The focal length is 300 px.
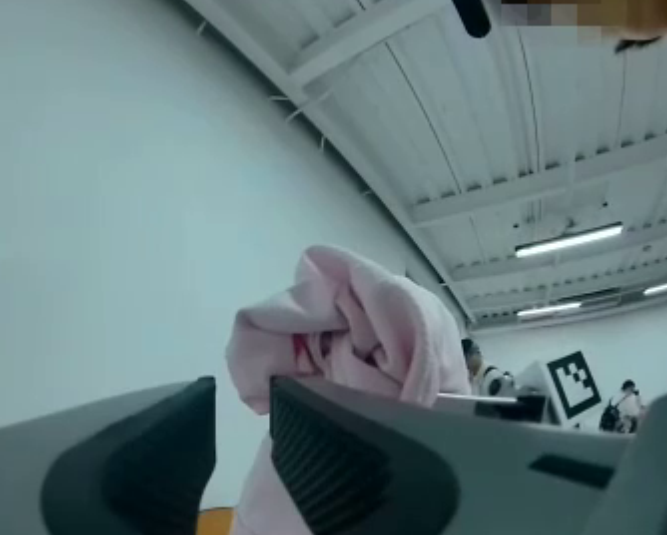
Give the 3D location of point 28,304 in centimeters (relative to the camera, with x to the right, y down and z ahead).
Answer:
(-73.7, 12.4, 50.6)

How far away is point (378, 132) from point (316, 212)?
78.1cm

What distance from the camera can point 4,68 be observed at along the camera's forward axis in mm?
408

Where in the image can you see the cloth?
[348,316]

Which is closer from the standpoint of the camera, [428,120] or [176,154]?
[176,154]

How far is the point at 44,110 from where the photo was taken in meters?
0.536

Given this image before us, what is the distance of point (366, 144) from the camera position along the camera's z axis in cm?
210.0

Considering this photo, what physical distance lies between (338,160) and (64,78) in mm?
1759

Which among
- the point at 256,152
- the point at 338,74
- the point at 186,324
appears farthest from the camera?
the point at 338,74

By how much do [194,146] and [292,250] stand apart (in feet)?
2.265

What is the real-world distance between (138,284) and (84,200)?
0.309 m

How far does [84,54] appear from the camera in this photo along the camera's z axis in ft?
2.080

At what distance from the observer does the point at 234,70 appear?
4.281 ft

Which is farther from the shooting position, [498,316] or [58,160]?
[498,316]

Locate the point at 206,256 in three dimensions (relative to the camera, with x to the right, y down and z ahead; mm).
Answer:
(-460, -34, 1040)

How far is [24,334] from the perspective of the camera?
49.1 cm

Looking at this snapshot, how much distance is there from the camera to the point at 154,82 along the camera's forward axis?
35.00 inches

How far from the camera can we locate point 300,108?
5.156ft
